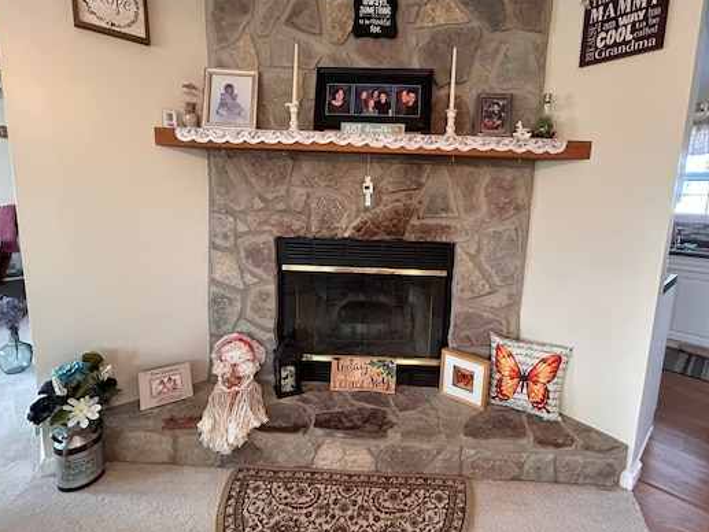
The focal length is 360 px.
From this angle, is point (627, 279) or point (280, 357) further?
point (280, 357)

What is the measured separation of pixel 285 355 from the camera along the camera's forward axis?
1.88m

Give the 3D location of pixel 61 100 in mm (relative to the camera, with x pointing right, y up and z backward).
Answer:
(-1167, 665, -1526)

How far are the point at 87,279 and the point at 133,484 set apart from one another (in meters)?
0.90

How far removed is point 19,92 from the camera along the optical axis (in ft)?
4.79

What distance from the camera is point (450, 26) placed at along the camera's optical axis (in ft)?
5.41

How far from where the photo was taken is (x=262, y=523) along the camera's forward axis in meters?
1.41

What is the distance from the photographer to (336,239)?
1.90 metres

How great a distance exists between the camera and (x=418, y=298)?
1.99 meters

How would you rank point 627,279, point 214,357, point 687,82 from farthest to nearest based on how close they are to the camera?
point 214,357 > point 627,279 > point 687,82

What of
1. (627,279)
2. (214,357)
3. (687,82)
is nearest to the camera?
(687,82)

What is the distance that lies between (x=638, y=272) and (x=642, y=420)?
27.1 inches

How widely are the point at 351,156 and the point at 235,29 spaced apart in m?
0.82

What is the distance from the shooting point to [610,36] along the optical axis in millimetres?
1395

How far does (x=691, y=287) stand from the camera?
2888 mm

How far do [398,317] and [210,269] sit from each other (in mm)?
1044

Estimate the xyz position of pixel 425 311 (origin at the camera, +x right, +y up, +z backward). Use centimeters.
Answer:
(40, -25, -199)

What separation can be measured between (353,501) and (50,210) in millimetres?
1703

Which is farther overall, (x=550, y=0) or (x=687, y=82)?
(x=550, y=0)

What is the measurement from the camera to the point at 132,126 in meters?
1.67

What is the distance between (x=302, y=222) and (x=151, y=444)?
1208 millimetres

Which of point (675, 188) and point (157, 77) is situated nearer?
point (675, 188)

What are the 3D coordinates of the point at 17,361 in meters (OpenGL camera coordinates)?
(-2.16, -0.61, -2.54)
